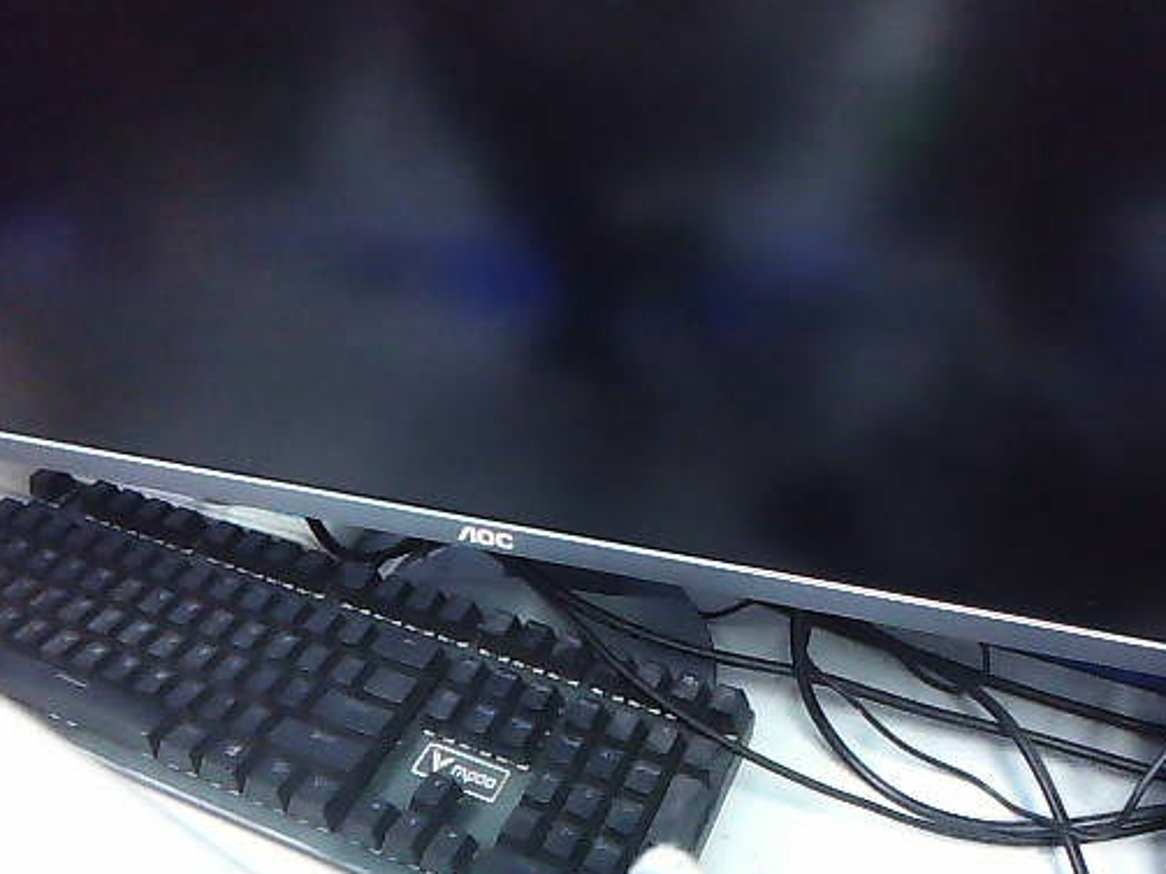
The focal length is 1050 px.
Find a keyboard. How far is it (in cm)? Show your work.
Position in the image: (439, 747)
Edge pixels: (267, 833), (376, 571)
Span in the image = √((376 - 267)² + (833 - 571)²) = 284 px
Real span ≈ 13.9 cm
Distance from the camera = focal length · real span / span in the image = 1050 · 13.9 / 284 = 51.4 cm
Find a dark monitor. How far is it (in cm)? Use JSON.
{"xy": [949, 286], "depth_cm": 33.7}
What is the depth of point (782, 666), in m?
0.542
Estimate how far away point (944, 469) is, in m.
0.377
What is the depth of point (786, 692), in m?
0.565
